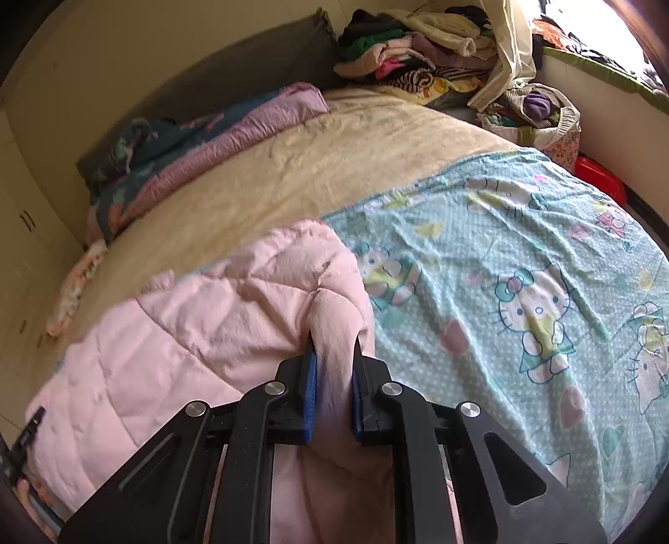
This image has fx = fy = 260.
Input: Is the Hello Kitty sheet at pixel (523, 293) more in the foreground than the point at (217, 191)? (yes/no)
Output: yes
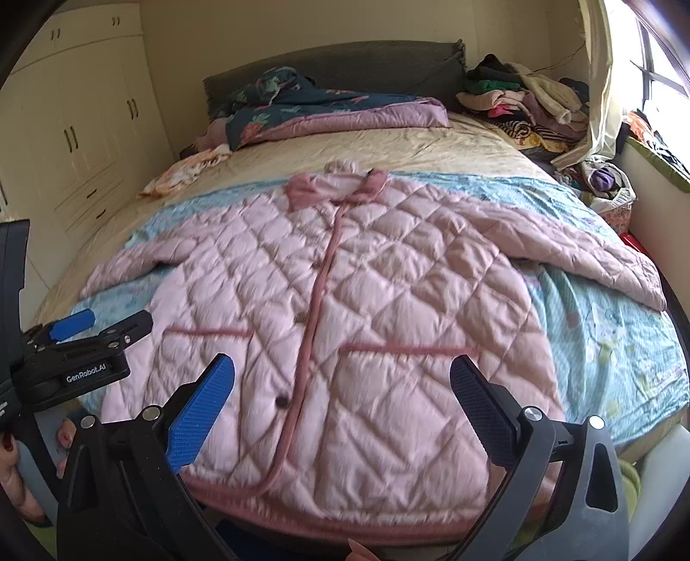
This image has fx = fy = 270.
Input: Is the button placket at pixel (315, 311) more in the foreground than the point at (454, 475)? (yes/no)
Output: no
